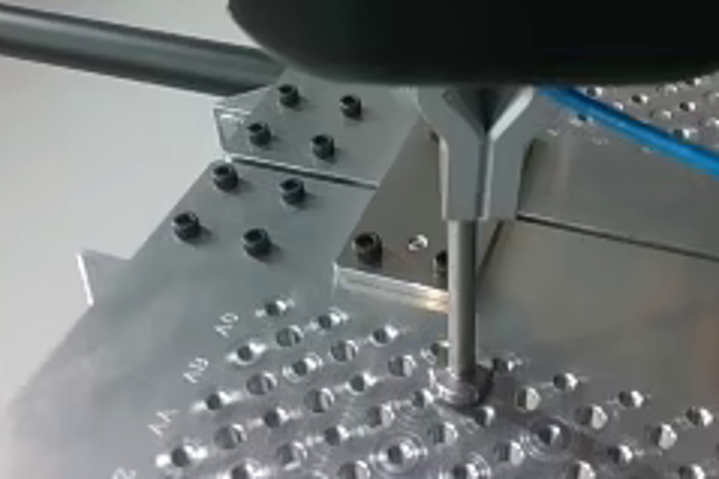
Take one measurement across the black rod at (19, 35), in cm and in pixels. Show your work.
Physical size ≈ 2.8 cm
Edges: (16, 57), (24, 9)
Size in pixels = √((24 − 16)² + (57 − 9)²) = 49 px
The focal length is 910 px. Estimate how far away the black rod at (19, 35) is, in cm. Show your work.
Depth = focal length × physical size ÷ size in pixels = 910 × 2.8 ÷ 49 = 52.0 cm
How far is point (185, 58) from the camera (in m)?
0.50
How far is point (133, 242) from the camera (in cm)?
136.2
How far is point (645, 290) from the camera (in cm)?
31.5
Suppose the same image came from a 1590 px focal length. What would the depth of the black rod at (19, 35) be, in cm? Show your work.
Depth = focal length × physical size ÷ size in pixels = 1590 × 2.8 ÷ 49 = 90.9 cm
